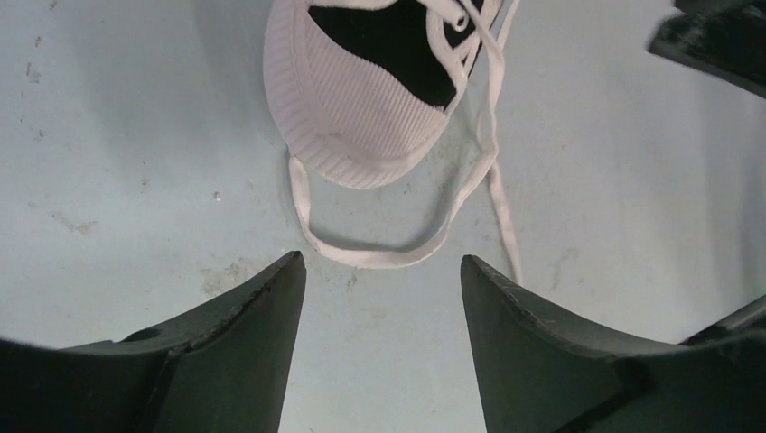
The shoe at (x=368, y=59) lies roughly 8.6 cm from the fingertips.
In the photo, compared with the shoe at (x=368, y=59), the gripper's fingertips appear lower.
